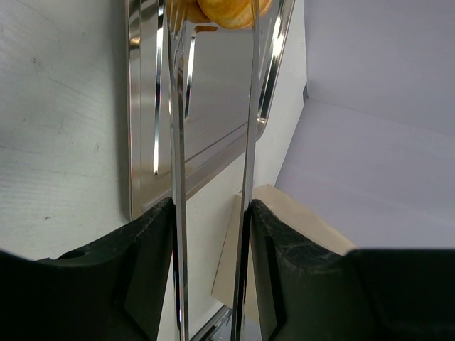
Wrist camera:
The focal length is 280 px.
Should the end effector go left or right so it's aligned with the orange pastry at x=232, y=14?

Right.

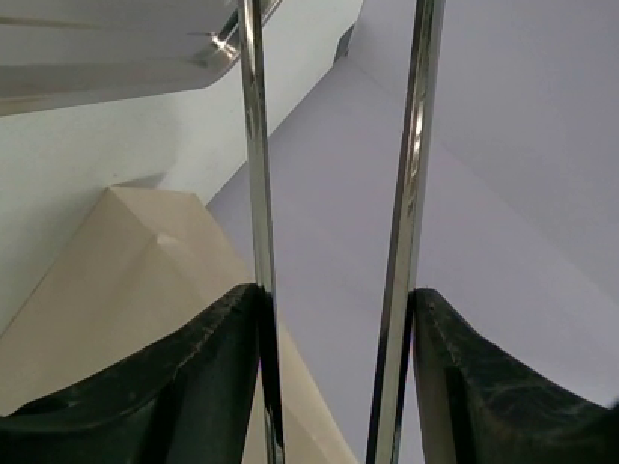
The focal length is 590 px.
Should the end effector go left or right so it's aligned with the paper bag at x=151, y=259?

Left.

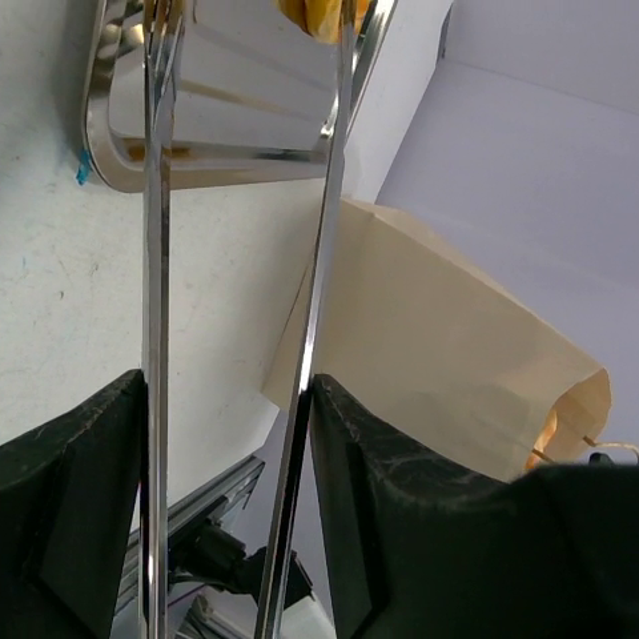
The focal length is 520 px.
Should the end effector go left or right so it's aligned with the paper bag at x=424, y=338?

Right.

